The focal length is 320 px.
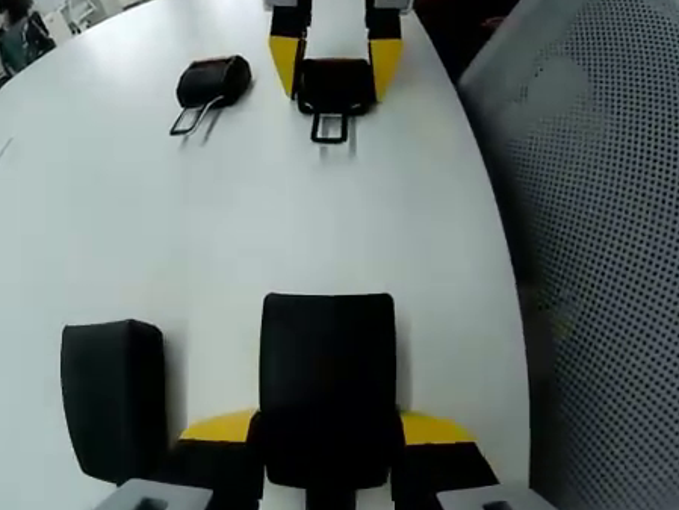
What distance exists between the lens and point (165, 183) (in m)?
0.18

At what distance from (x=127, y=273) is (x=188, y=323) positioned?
0.05m

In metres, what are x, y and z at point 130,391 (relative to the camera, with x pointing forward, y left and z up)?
(0.101, 0.084, -0.055)

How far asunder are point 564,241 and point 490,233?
0.138ft

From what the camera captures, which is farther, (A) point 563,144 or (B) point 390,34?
(B) point 390,34

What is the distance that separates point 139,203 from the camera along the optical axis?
0.576 feet

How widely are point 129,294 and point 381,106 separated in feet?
0.66

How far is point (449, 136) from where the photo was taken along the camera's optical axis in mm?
193

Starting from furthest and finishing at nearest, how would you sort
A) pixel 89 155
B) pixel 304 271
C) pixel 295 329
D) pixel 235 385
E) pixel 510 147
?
pixel 89 155 → pixel 510 147 → pixel 304 271 → pixel 235 385 → pixel 295 329

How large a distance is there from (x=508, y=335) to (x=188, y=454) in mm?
141

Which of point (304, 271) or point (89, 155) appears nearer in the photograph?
point (304, 271)

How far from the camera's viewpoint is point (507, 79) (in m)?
0.17

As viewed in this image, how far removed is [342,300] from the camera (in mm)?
111

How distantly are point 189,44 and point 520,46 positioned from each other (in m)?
0.33

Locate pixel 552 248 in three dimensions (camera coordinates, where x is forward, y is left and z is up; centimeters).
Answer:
(14.3, -11.3, 0.3)

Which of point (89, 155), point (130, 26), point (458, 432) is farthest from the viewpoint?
point (130, 26)

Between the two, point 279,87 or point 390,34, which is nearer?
point 390,34

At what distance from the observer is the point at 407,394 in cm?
12.6

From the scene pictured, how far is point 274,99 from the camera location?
214mm

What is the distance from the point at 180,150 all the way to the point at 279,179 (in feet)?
0.27

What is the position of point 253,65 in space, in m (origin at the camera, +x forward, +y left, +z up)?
(0.240, 0.074, 0.168)

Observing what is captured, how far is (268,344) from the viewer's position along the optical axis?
106mm

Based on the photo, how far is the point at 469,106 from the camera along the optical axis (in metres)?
0.22
